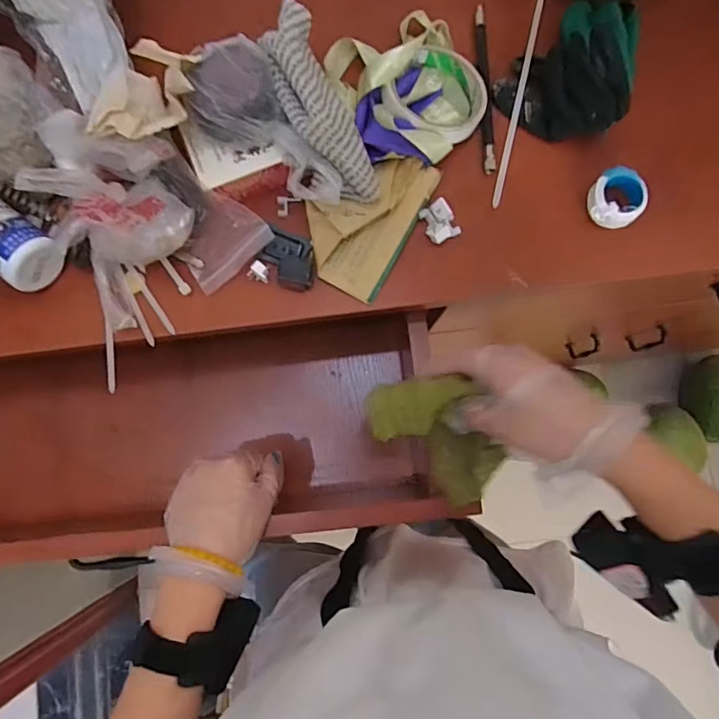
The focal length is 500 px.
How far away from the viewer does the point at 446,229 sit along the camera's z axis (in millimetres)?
436

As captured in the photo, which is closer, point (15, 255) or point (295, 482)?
point (15, 255)

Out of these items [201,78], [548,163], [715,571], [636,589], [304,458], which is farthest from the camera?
[304,458]

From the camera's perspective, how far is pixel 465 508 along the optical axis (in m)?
0.43

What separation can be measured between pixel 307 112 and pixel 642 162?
54.7 cm

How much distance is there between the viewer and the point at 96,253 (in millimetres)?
411

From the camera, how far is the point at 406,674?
0.924ft

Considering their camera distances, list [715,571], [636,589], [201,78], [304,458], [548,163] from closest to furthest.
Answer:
[715,571] < [636,589] < [201,78] < [548,163] < [304,458]

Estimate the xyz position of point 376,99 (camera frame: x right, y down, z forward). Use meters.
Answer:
(0.014, -0.224, 0.440)

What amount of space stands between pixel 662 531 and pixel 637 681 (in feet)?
0.28

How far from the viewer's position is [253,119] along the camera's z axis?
382 mm

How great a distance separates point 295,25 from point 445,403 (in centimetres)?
30.1

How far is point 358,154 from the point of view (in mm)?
391

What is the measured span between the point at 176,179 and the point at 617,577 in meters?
0.45

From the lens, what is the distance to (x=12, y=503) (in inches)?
21.85

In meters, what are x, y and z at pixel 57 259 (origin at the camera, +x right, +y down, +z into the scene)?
(-0.258, -0.085, 0.422)

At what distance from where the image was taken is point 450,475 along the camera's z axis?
1.327 feet

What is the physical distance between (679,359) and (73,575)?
60.67 inches

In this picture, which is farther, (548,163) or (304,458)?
(304,458)

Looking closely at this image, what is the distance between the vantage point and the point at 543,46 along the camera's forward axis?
1.514 ft

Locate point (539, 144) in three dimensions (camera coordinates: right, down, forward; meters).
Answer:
(0.162, -0.194, 0.464)

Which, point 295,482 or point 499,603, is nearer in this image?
point 499,603

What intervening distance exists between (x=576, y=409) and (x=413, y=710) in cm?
18.8
